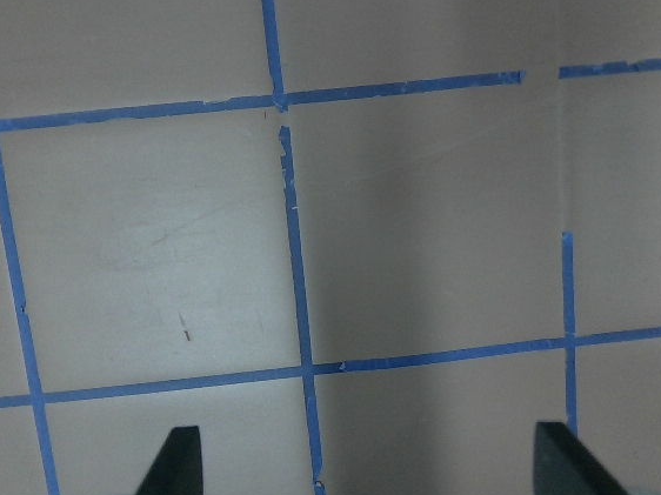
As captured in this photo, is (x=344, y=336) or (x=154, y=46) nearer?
(x=154, y=46)

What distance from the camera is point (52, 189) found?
452 millimetres

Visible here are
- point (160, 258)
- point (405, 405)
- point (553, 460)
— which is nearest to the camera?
point (553, 460)

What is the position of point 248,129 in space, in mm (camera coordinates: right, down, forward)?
(-68, -98, 454)

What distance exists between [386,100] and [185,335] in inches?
10.54

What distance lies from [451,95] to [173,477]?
0.406 metres

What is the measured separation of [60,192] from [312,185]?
8.31 inches

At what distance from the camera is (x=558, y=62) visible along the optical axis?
0.459 metres

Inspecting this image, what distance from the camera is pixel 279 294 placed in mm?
480

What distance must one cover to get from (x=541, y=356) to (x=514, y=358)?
0.082ft

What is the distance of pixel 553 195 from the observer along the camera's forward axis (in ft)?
1.570

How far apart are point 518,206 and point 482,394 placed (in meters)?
0.175

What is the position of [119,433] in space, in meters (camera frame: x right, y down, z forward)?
(-0.191, 0.168, 0.492)

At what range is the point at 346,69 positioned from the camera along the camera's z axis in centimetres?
45.0

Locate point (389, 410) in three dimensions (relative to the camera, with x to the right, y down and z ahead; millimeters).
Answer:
(54, 150, 504)

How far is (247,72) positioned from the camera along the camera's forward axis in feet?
1.463

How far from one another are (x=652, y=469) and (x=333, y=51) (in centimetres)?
49.3

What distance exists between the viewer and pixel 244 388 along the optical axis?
0.492 meters

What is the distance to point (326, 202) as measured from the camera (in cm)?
46.8

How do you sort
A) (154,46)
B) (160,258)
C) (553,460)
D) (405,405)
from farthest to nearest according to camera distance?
(405,405) > (160,258) > (154,46) > (553,460)

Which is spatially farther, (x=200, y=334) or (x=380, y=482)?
(x=380, y=482)

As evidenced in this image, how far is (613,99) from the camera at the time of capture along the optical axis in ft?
1.533

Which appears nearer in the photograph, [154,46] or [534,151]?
[154,46]
